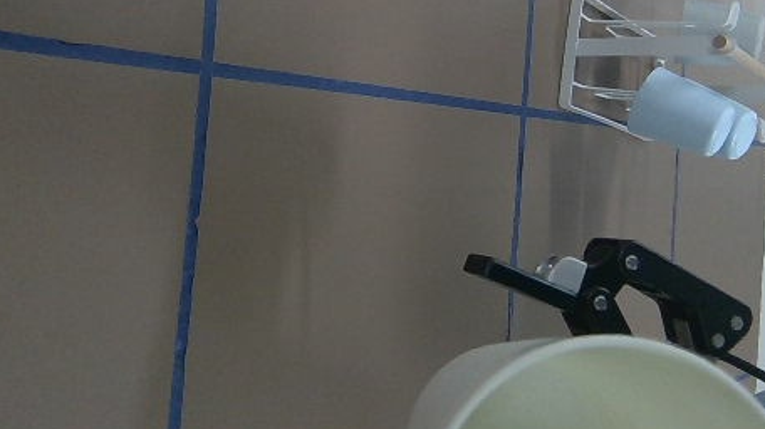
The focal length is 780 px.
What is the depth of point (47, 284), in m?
0.449
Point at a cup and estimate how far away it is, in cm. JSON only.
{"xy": [675, 111], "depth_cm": 82.3}
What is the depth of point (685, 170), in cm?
111.2
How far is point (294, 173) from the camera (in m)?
0.583
